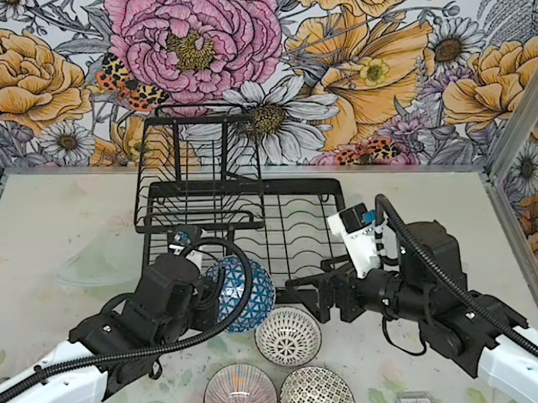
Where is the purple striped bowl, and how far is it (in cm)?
(240, 401), 86.7 cm
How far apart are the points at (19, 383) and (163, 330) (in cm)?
17.5
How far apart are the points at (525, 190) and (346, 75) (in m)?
0.488
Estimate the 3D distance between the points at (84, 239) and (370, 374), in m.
0.629
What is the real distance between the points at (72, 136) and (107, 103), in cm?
13.3
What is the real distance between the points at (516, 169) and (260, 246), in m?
0.638
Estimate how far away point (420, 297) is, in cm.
64.2
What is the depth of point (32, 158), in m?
1.255
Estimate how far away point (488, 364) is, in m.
0.547
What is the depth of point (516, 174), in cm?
121.4
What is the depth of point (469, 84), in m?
1.109
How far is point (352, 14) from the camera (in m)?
0.988
